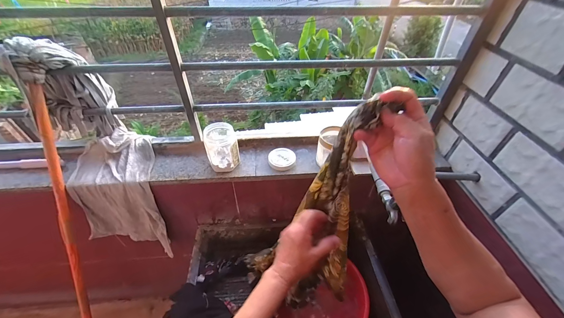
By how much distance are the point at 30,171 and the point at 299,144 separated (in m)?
0.811

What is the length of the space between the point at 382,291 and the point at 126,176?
2.684 feet

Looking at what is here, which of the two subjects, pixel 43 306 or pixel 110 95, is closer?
pixel 110 95

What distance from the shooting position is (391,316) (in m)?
0.650

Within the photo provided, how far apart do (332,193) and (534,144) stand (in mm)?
514

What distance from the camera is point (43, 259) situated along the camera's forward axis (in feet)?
4.015

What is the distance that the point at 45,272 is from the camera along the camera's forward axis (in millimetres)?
1218

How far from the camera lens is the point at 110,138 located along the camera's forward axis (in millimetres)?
741

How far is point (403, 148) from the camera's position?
0.280m

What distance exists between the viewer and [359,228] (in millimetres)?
838

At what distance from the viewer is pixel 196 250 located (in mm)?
775

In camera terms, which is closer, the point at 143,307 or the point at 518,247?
the point at 518,247

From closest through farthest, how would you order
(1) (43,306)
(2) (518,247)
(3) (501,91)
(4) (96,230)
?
(2) (518,247) < (3) (501,91) < (4) (96,230) < (1) (43,306)

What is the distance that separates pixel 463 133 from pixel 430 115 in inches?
4.88

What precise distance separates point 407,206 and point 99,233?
93.4cm

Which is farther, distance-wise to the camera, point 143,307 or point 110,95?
point 143,307

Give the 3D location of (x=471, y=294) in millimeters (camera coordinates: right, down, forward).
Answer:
(236, 167, 296)

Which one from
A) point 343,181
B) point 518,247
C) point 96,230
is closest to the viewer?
point 343,181

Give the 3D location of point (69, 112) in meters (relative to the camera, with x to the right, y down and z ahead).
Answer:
(-0.595, -0.131, 0.671)

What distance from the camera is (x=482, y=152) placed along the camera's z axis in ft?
2.165

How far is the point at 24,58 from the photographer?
1.765ft

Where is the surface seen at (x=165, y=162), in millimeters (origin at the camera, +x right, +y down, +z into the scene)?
(-363, 12, 747)

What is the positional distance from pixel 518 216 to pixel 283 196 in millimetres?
599
